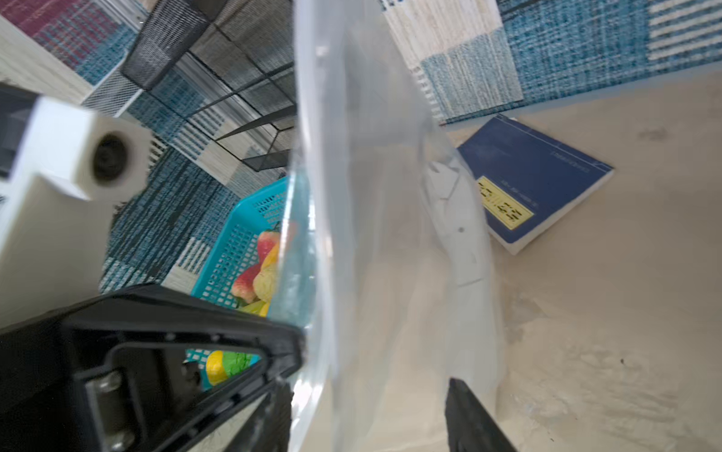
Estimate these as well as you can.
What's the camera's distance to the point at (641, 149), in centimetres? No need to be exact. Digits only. 31
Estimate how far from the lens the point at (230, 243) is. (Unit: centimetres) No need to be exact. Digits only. 62
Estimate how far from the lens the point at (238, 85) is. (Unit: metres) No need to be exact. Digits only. 0.70
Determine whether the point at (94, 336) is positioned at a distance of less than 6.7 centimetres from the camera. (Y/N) N
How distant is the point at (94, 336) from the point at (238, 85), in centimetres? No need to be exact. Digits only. 70
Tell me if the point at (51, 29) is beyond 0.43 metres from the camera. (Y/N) Y
